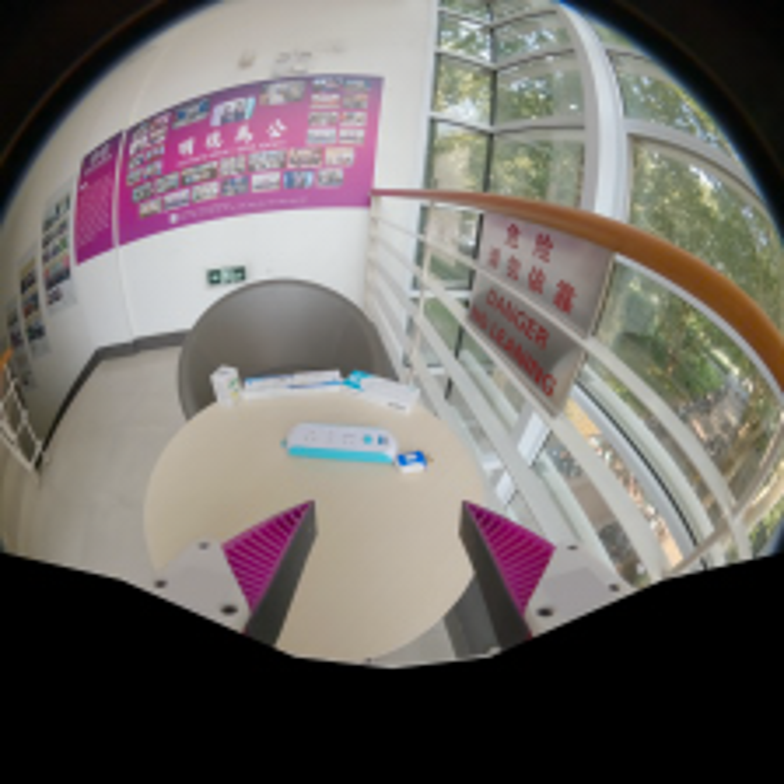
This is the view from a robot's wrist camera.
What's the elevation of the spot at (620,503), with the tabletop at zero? Its height is 10.1 centimetres.
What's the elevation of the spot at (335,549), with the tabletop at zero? It's 0.0 centimetres up.
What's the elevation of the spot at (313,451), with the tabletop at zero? Its height is 1.5 centimetres.
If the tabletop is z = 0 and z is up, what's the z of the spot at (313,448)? Its height is 2.2 centimetres.
